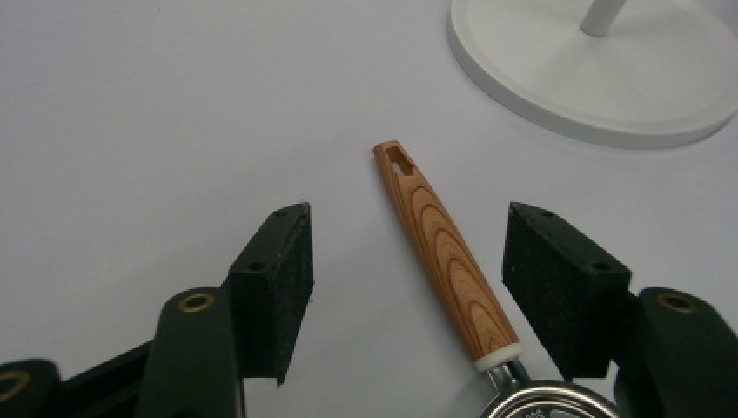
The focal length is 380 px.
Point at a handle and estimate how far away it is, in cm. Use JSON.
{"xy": [451, 269], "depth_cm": 15.9}
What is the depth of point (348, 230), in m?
0.186
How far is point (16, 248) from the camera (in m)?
0.175
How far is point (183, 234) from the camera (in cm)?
18.2
